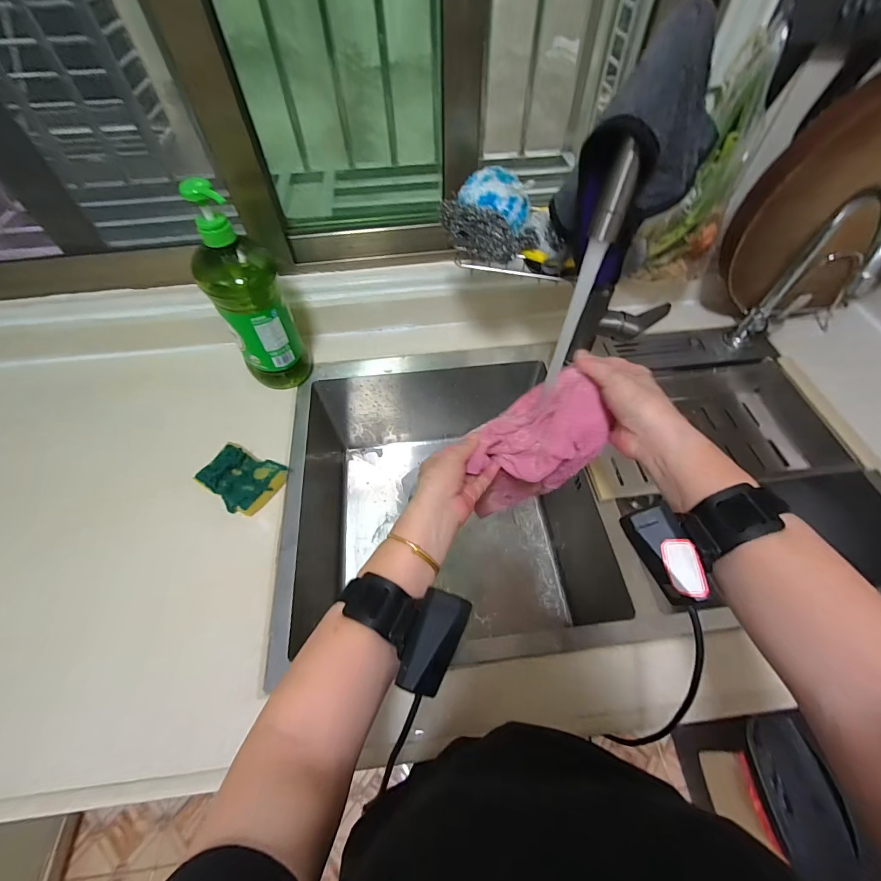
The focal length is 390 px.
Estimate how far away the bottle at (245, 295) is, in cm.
51.3
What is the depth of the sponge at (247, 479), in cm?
51.0
